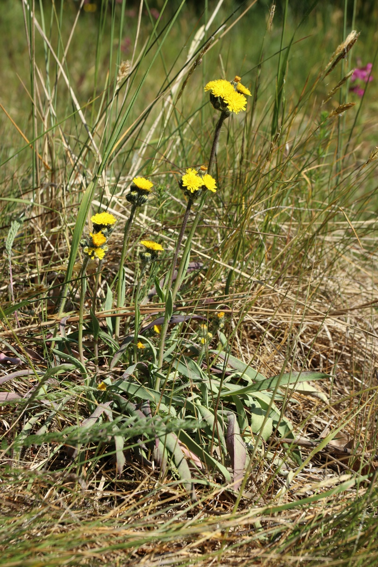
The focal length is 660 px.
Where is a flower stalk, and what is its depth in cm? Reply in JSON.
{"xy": [225, 105], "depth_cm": 51.6}
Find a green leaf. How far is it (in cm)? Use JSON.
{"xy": [271, 383], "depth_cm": 58.3}
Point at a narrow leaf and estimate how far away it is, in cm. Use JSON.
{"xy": [236, 450], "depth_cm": 54.6}
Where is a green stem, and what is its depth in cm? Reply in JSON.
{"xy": [186, 248], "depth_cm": 55.2}
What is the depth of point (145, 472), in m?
0.533
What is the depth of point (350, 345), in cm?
71.1
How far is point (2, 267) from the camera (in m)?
0.709
